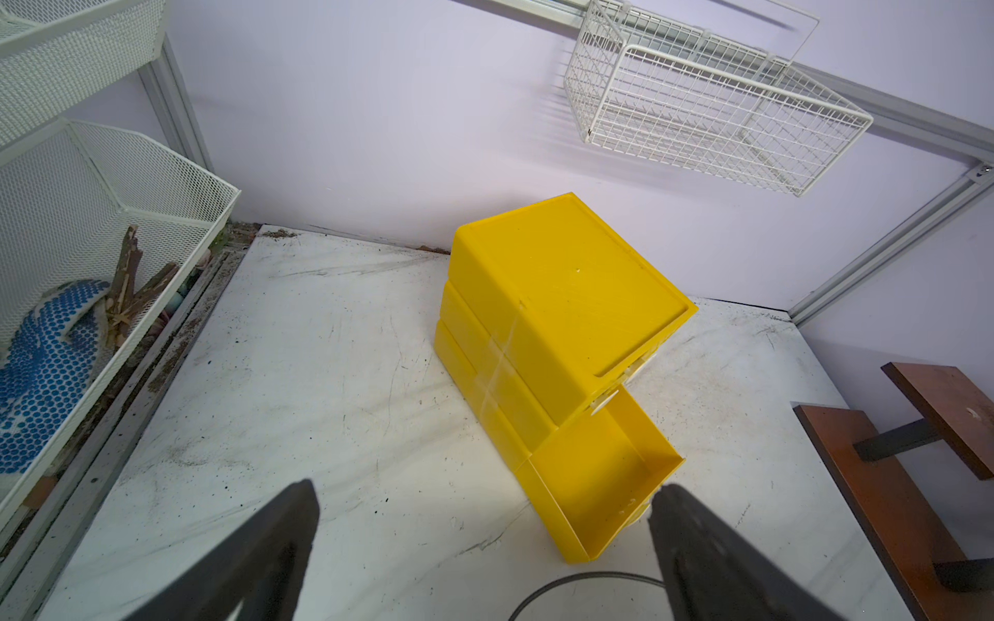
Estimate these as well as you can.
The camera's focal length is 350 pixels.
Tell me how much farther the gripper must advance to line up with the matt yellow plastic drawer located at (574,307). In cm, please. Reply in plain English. Around 23.7 centimetres to go.
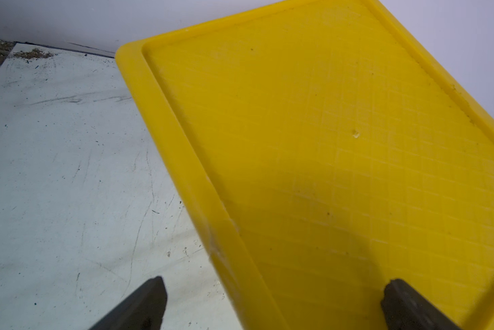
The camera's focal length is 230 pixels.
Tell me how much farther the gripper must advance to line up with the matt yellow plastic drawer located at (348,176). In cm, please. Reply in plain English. Around 3.7 centimetres to go.
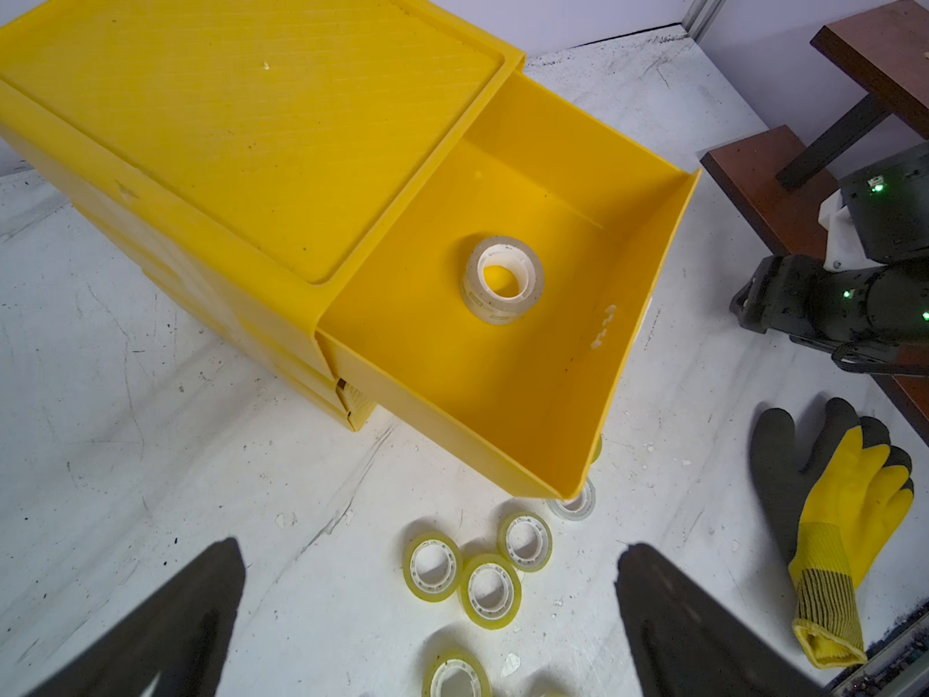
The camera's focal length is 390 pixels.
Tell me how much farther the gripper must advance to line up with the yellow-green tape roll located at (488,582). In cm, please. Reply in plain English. Around 14.0 centimetres to go.
